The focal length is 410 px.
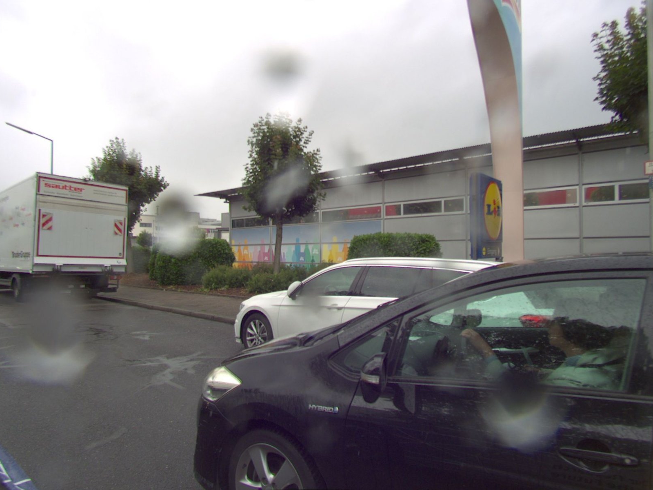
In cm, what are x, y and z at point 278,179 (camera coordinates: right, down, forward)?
(-160, -214, 1354)

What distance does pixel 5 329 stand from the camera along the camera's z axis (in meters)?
7.83

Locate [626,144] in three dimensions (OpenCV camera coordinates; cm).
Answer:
(919, -300, 1283)

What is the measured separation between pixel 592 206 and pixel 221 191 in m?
18.2

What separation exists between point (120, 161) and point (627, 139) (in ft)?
73.2

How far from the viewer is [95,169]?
834 inches

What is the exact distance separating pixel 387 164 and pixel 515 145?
7014mm

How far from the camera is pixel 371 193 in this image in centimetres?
1875

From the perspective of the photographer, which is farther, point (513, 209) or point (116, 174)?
point (116, 174)

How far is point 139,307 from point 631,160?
50.7ft

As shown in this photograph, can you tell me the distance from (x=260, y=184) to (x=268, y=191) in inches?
15.6

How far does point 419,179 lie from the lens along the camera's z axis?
17.2 m

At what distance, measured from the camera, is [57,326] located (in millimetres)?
8204

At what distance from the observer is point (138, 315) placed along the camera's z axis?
10.2m

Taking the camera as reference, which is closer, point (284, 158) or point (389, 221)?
point (284, 158)

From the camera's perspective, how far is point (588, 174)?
13472mm

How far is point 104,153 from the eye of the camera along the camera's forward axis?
20872mm

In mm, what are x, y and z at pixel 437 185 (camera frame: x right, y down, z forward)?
(4490, -2355, 16691)

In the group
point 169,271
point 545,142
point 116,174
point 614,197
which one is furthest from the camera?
point 116,174

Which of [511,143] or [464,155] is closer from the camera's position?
[511,143]

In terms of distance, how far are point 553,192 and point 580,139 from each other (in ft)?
5.79

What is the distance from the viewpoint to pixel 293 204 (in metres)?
14.9

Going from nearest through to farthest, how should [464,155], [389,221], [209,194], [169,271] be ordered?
[464,155], [169,271], [389,221], [209,194]
